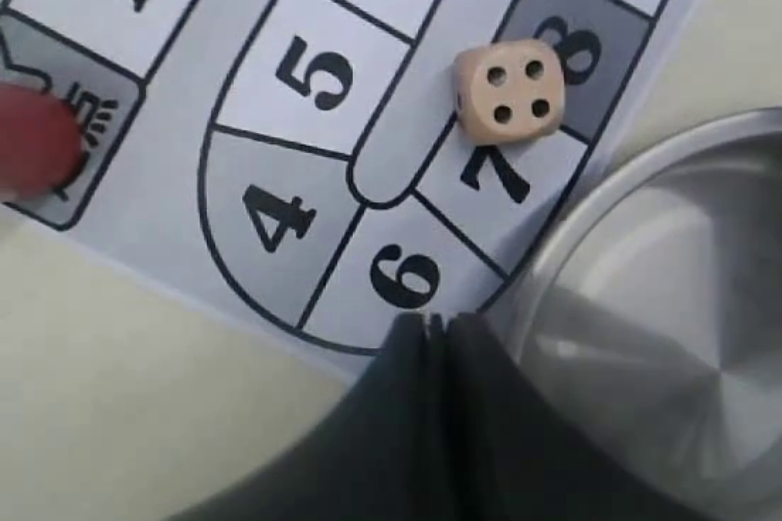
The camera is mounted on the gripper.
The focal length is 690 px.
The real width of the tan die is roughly 3.2 centimeters.
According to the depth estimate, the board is 22.1 centimeters from the camera.
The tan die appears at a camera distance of 20.2 centimeters.
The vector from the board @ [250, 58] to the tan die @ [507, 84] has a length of 8.3 centimeters.
